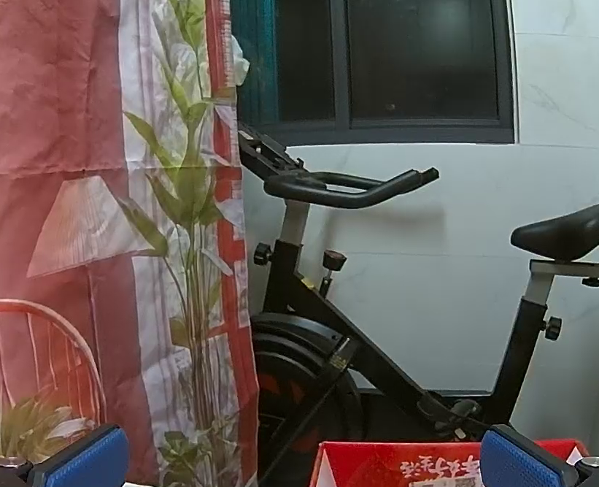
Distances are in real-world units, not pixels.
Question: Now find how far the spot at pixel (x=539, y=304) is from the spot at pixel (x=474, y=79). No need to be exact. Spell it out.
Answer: seventy-two centimetres

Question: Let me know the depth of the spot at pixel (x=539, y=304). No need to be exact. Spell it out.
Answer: one hundred eleven centimetres

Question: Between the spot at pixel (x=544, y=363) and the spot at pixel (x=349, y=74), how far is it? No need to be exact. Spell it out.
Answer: one hundred two centimetres

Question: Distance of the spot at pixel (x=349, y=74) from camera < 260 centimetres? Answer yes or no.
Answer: yes

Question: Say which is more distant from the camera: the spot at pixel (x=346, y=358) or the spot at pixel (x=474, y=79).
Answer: the spot at pixel (x=474, y=79)

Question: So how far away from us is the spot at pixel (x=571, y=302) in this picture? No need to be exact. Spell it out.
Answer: one hundred thirty-five centimetres

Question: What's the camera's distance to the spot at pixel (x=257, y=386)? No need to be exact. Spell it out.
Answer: one hundred twenty-four centimetres

